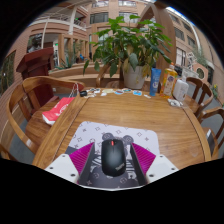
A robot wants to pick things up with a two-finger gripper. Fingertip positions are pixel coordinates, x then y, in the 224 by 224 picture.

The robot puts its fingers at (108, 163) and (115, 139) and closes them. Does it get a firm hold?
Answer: No

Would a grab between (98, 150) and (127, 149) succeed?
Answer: Yes

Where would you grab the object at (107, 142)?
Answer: [[96, 158], [129, 156]]

